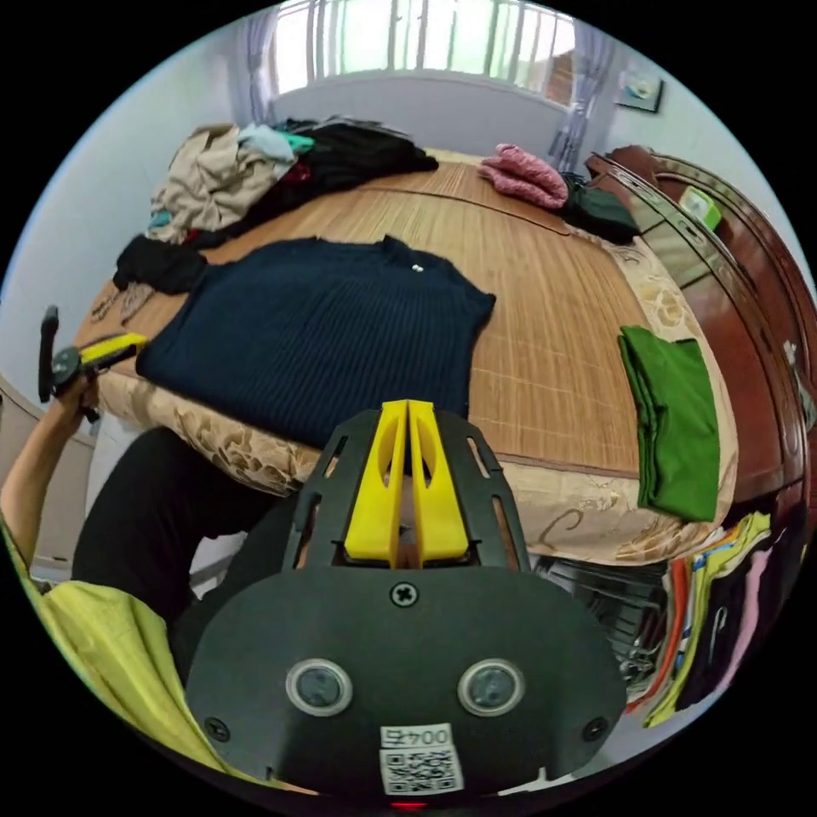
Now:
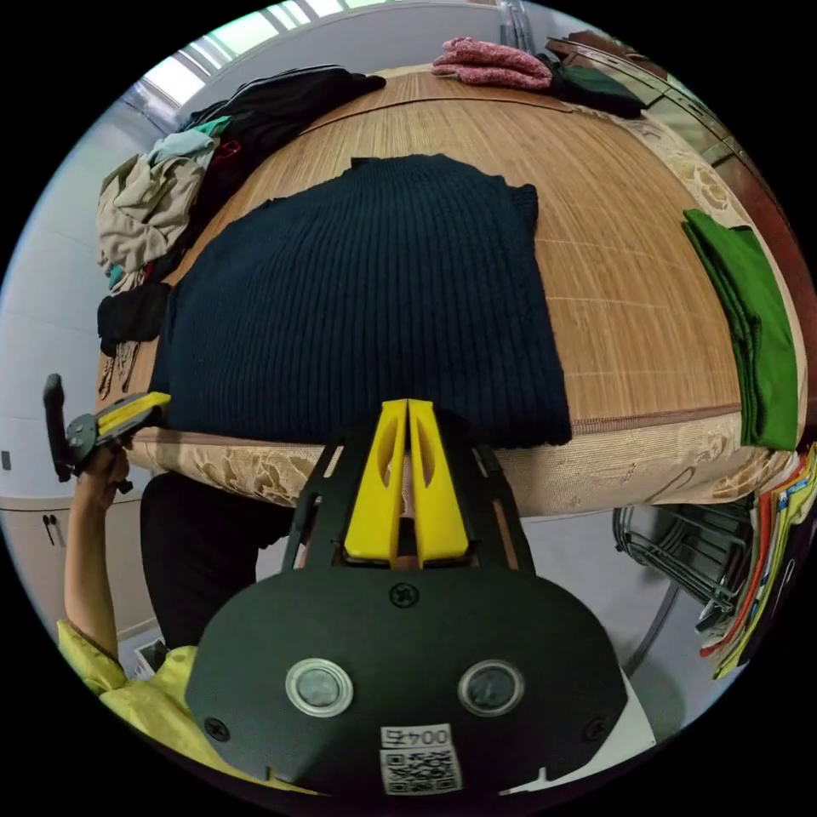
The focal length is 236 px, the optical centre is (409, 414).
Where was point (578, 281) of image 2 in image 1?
[502, 363]
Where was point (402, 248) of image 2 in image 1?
[392, 314]
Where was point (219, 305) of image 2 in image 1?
[248, 298]
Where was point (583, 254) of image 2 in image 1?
[513, 347]
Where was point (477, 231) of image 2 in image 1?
[442, 317]
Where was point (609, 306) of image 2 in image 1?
[520, 383]
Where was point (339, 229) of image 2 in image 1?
[356, 285]
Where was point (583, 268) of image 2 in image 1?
[509, 356]
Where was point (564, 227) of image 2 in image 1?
[507, 327]
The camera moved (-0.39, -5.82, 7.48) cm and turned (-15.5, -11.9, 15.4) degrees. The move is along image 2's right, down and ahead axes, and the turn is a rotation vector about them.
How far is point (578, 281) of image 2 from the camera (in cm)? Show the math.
In image 1: (502, 363)
Lens distortion: too large to triangulate
Depth by eye ≈ 15.7 cm
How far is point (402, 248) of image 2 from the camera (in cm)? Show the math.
In image 1: (392, 314)
Lens distortion: too large to triangulate
Depth by eye ≈ 16.9 cm
